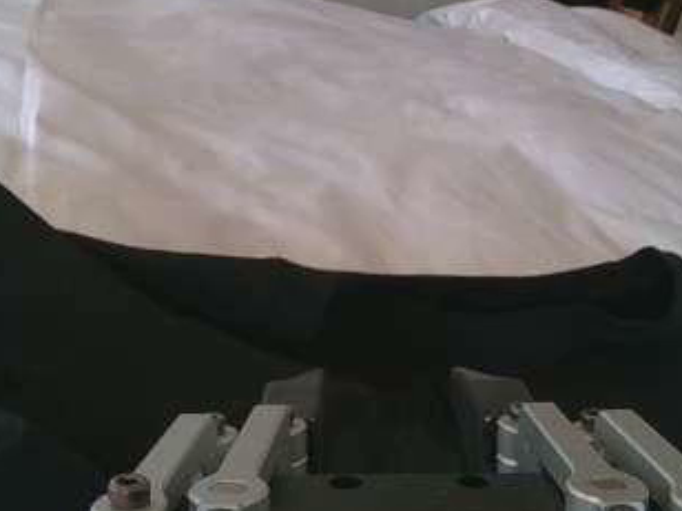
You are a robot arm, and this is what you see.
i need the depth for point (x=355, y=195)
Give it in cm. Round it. 53 centimetres
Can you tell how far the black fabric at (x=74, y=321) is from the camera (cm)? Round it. 27 centimetres
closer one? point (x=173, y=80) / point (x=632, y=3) point (x=173, y=80)
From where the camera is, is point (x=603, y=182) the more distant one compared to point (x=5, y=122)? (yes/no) yes
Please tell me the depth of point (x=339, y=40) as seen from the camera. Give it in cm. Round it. 97 centimetres
